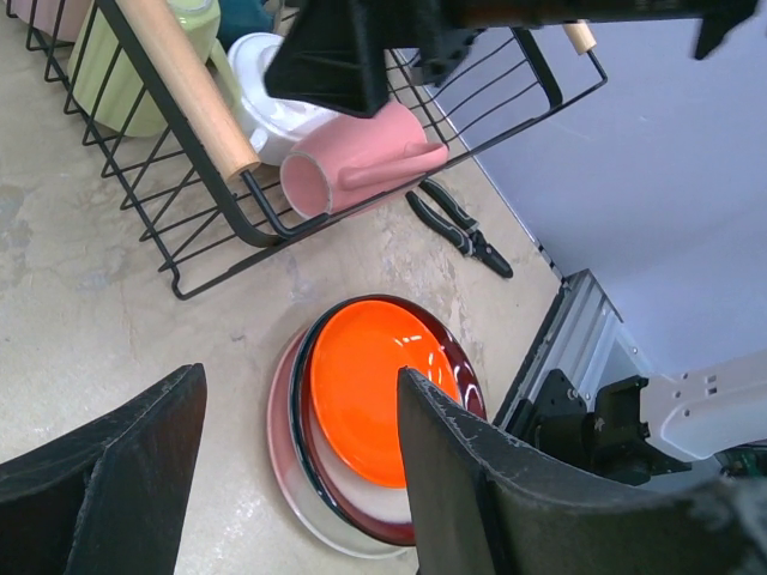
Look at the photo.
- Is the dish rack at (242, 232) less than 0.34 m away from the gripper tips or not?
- yes
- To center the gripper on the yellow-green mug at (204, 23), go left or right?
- left
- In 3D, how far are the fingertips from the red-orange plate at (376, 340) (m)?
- about 0.297 m
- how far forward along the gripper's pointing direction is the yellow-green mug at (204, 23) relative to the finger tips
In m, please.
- about 0.252 m
